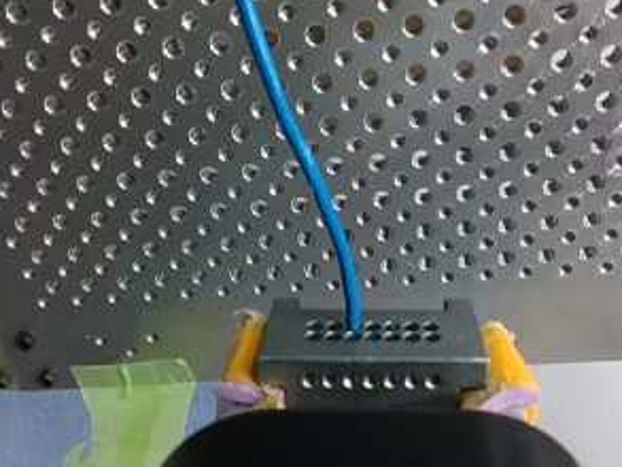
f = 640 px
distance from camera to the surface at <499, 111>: 27.4 cm.
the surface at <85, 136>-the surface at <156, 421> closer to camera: The surface at <85, 136>.
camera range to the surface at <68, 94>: 29.1 cm.
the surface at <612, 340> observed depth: 34.0 cm.
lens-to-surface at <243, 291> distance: 34.5 cm.
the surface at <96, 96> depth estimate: 29.3 cm.
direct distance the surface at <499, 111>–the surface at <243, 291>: 16.2 cm.
